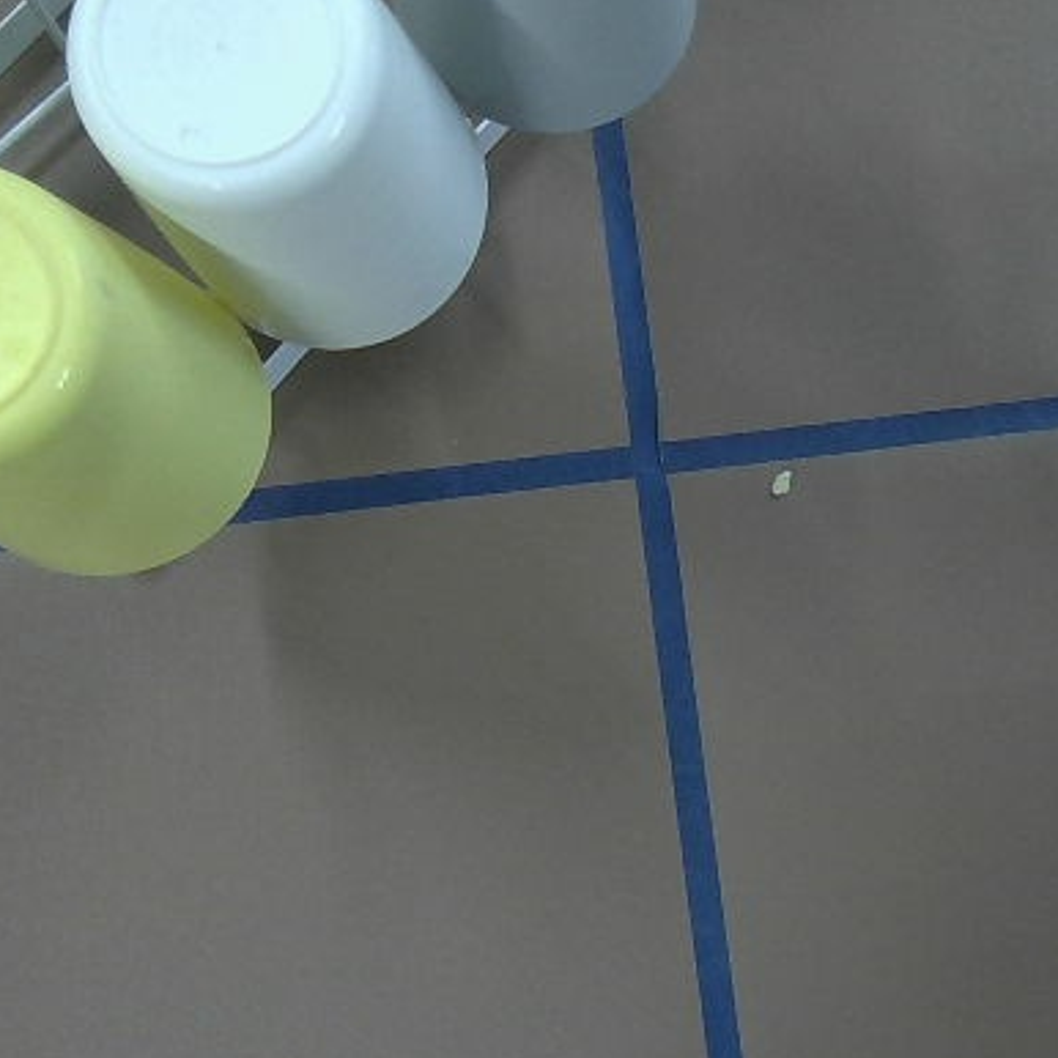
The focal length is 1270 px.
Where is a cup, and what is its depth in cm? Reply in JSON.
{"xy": [248, 83], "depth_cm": 22.9}
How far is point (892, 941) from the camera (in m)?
0.374
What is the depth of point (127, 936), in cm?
36.1
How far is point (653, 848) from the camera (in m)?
0.372
